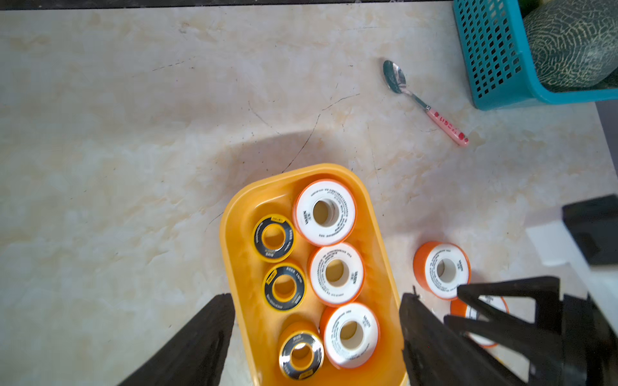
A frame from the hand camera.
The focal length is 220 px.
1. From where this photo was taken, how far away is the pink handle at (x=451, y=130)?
~32.9 centimetres
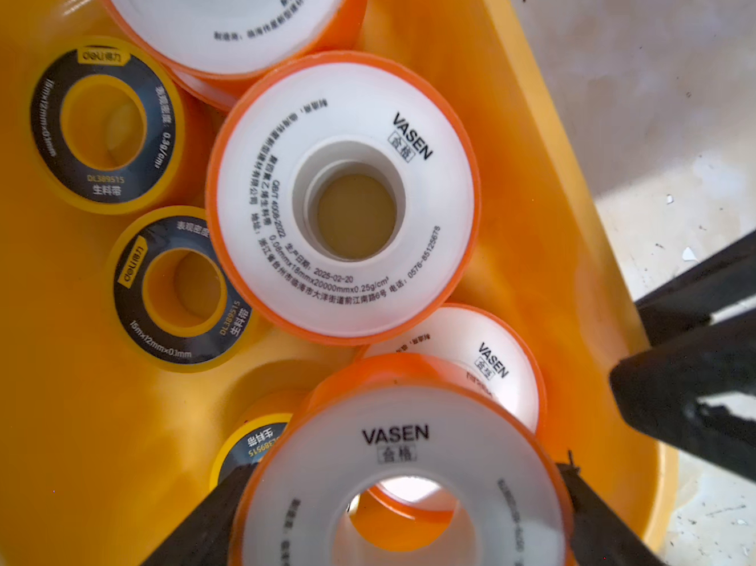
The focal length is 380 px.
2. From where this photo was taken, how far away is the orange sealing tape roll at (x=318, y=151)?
~9.7 centimetres
